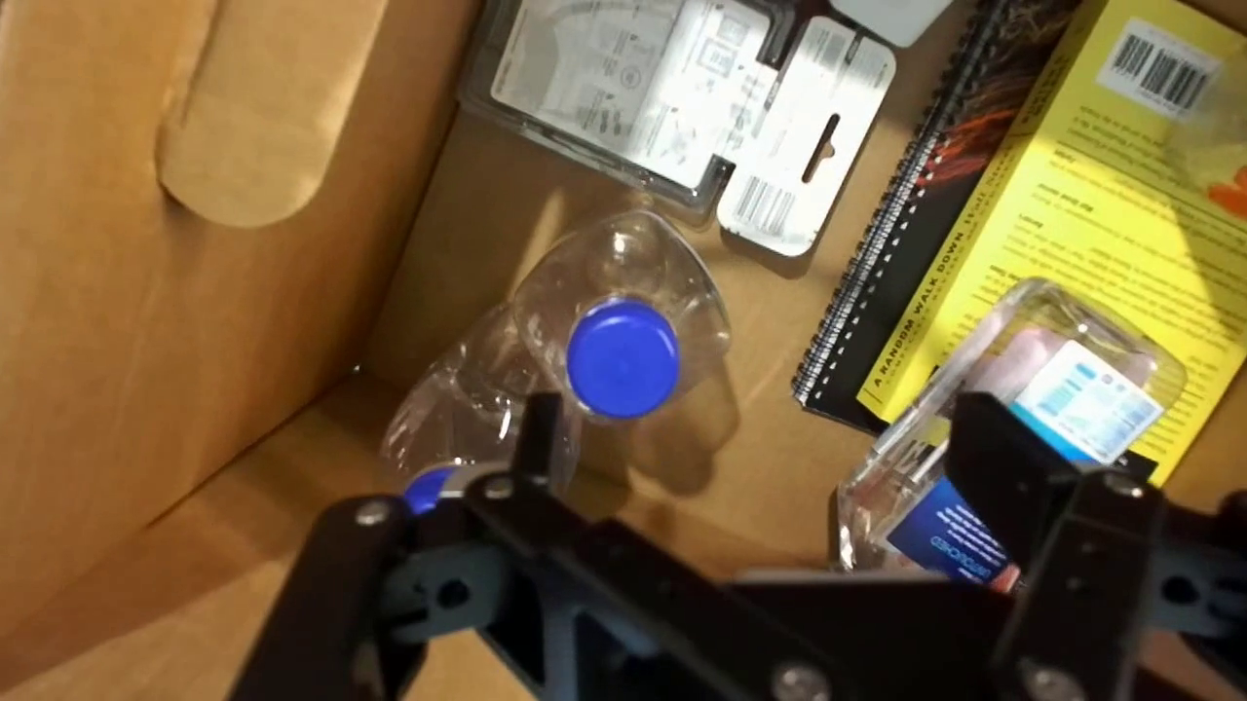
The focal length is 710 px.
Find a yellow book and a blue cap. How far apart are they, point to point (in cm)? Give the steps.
Yellow book: at (1101, 224), depth ≈ 31.1 cm
Blue cap: at (623, 357), depth ≈ 19.2 cm
Difference in the image plane ≈ 21.5 cm
Depth difference = 31.1 - 19.2 = 11.9 cm
Total distance = √(difference in the image plane² + depth difference²) = √(21.5² + 11.9²) = 24.6 cm
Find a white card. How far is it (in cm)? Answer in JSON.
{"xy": [623, 89], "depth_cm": 32.1}
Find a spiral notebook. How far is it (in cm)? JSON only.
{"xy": [857, 293], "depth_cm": 35.5}
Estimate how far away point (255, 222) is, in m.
0.156
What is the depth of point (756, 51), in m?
0.316
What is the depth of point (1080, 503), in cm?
11.2
